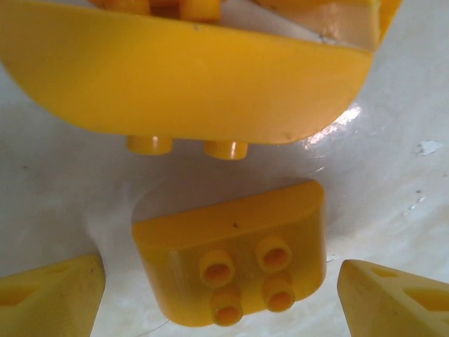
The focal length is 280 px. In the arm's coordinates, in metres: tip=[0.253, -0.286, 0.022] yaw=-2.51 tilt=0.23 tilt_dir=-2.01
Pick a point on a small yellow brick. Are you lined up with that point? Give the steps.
Small yellow brick: at (235, 263)
Going straight down, the gripper lands at: (222, 271)
Gap right in the picture ≈ 0.001 m
Gap up in the picture ≈ 0.013 m
Picture right, in the arm's axes = (cos(yaw), sin(yaw)) = (cos(-2.51), sin(-2.51)) = (-0.807, -0.590)
Picture up, in the arm's axes = (-sin(yaw), cos(yaw)) = (0.590, -0.807)
Move = gap right * picture right + gap up * picture up = 0.001 * (-0.807, -0.590) + 0.013 * (0.590, -0.807) = (0.007, -0.011) m
New position = tip + move = (0.253, -0.286) + (0.007, -0.011) = (0.260, -0.297) m
Distance to move = sqrt(0.007^2 + (-0.011)^2) = 0.013 m
Lined up (within 0.02 m)? 0.013 < 0.02, so yes
